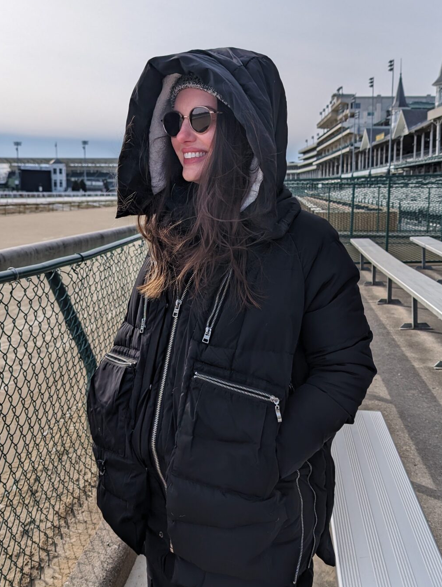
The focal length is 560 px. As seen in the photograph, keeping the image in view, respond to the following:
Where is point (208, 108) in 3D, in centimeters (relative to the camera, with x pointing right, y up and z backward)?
(-3, 51, -153)

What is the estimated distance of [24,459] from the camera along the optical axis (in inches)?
146

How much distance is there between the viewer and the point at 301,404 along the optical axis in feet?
4.57

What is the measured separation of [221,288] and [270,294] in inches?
5.3

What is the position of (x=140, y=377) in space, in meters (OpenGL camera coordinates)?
(-0.22, -0.23, -1.54)

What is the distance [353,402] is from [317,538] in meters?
0.43

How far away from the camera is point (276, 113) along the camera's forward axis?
5.08 ft

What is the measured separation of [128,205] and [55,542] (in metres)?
1.84

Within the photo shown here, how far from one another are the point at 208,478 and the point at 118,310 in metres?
4.77

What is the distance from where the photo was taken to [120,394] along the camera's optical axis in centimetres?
155

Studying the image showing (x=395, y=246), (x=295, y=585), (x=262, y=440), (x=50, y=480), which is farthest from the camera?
(x=395, y=246)

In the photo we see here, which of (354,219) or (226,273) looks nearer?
(226,273)

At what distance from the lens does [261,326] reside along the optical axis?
136 centimetres

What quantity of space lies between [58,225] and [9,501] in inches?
830

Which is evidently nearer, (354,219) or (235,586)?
(235,586)

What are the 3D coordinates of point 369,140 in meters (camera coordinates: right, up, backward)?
(19.87, 20.46, -74.15)

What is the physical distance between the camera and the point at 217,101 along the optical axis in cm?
154

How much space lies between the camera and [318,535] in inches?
62.4

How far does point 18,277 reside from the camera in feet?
7.37

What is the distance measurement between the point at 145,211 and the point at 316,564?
183 cm

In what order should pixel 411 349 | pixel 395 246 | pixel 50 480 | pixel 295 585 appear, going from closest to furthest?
pixel 295 585, pixel 50 480, pixel 411 349, pixel 395 246

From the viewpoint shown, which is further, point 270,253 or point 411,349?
point 411,349

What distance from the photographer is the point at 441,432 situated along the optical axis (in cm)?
385
